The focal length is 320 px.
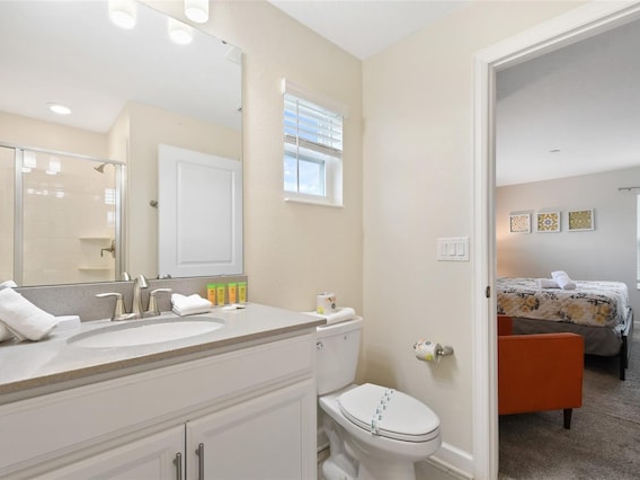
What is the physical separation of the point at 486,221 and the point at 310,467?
4.29 feet

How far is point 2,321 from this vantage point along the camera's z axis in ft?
2.77

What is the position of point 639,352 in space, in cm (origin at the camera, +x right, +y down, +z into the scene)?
(365, 128, 359)

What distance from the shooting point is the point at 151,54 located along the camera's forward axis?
1366mm

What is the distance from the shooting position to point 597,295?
3143 mm

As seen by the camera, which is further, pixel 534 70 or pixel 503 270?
pixel 503 270

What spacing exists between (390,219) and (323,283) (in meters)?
0.58

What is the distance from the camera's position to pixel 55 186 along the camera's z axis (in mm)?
1139

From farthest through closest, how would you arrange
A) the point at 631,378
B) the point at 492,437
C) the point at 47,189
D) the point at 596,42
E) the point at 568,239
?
the point at 568,239
the point at 631,378
the point at 596,42
the point at 492,437
the point at 47,189

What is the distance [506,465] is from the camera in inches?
66.4

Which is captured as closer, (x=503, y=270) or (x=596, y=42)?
(x=596, y=42)

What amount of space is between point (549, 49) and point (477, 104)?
347 millimetres

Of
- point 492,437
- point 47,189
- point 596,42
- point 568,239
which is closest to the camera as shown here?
point 47,189

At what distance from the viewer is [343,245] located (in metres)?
2.05

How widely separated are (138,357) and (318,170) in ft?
4.97

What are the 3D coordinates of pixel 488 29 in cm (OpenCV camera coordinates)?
(84, -104, 157)

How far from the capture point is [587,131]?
337 centimetres

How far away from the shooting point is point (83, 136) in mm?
1199

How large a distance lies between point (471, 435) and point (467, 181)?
1.28 metres

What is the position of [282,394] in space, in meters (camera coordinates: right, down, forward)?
(-0.12, 0.51, 1.06)

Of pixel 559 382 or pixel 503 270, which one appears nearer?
pixel 559 382

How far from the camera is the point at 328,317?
5.52 feet

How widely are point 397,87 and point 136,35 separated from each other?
139 cm
